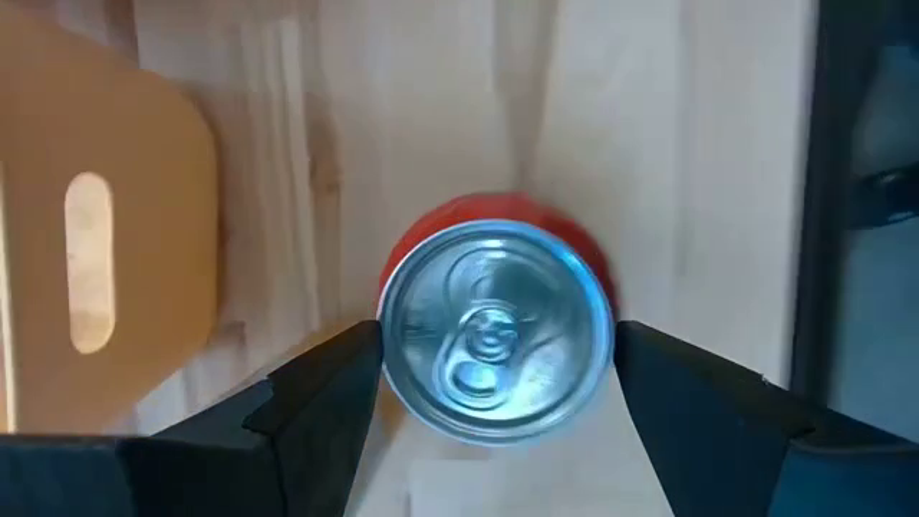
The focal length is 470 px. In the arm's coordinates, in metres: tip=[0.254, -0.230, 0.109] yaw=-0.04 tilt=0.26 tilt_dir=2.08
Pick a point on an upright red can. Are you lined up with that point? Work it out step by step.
Upright red can: at (494, 338)
Going straight down, the gripper lands at: (505, 343)
Gap right in the image: about -0.003 m
Gap up in the image: about 0.002 m
Image right, in the arm's axes = (cos(yaw), sin(yaw)) = (cos(-0.04), sin(-0.04)) = (0.999, -0.040)
Image up, in the arm's axes = (-sin(yaw), cos(yaw)) = (0.040, 0.999)
Move = gap right * image right + gap up * image up = -0.003 * (0.999, -0.040) + 0.002 * (0.040, 0.999) = (-0.003, 0.002) m
Goal = tip + move = (0.254, -0.230) + (-0.003, 0.002) = (0.251, -0.228) m
Length of the move = sqrt((-0.003)^2 + 0.002^2) = 0.004 m
Lined up (within 0.02 m)? 0.004 < 0.02, so yes
